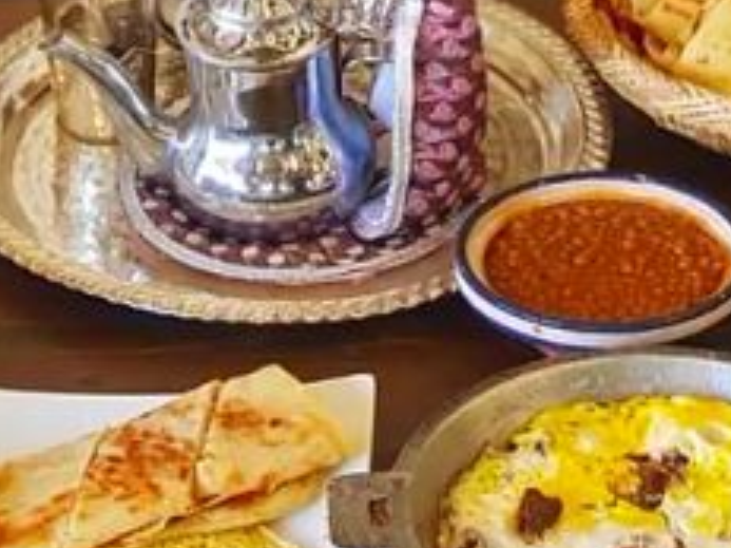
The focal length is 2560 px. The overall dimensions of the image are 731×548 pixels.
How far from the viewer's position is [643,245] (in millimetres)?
1615

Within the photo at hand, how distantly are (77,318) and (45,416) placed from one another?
0.47ft

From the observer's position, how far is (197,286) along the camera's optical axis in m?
1.66

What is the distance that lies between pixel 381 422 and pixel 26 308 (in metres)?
0.27

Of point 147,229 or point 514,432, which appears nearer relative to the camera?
point 514,432

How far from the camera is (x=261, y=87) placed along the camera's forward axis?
1.65 metres

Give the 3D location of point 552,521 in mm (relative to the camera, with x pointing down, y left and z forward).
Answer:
(132, -100, 1371)

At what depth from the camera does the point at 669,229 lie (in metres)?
1.63

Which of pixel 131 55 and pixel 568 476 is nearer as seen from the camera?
pixel 568 476

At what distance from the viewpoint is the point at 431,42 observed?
1.65 m

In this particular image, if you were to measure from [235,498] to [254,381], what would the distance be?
0.28 ft

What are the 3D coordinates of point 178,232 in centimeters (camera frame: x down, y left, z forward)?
(-3, 12, 171)

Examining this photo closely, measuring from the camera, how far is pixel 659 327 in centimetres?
151

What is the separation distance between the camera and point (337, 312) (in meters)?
1.61

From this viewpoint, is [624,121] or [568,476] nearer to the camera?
[568,476]

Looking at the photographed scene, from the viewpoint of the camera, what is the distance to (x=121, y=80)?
1699mm

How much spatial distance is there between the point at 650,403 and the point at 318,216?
0.34m

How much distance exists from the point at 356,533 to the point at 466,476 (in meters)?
0.09

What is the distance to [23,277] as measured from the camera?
1684mm

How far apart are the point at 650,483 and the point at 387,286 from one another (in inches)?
12.5

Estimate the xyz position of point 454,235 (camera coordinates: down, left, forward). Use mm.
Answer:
(-25, -57, 1661)
